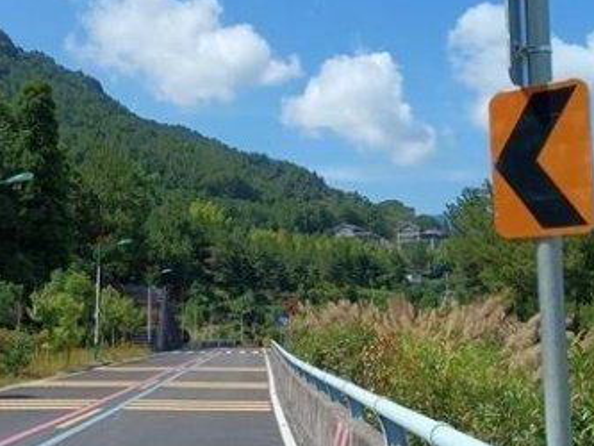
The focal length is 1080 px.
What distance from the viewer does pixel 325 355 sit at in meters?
21.4

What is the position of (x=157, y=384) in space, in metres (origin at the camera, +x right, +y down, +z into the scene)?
(-4.41, 5.11, 33.96)

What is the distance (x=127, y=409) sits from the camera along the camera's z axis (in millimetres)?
22167

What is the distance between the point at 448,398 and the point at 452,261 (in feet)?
181

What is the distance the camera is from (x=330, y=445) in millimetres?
11603

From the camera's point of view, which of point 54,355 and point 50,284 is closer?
point 54,355

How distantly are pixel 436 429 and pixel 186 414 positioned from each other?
15524mm

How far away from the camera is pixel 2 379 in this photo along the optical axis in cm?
3692

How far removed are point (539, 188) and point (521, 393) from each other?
198 inches

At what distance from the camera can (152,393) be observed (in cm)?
2869

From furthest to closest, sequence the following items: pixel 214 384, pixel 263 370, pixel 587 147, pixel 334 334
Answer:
pixel 263 370 → pixel 214 384 → pixel 334 334 → pixel 587 147

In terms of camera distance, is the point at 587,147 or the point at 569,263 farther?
the point at 569,263

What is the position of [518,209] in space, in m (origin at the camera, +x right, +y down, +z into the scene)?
(0.96, -0.06, 4.81)

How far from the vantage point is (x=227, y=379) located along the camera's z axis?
3824 centimetres

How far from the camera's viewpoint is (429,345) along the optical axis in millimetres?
14759

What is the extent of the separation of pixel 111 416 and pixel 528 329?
890cm

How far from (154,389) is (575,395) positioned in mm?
23924

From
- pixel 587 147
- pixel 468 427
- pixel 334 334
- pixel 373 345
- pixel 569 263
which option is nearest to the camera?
pixel 587 147

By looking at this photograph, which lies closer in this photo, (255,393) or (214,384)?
(255,393)

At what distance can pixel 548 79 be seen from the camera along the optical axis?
504 centimetres

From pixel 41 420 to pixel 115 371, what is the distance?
27.4 meters

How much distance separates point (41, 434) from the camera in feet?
53.7

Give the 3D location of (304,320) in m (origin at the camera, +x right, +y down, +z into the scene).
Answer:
(0.18, 2.57, 28.65)
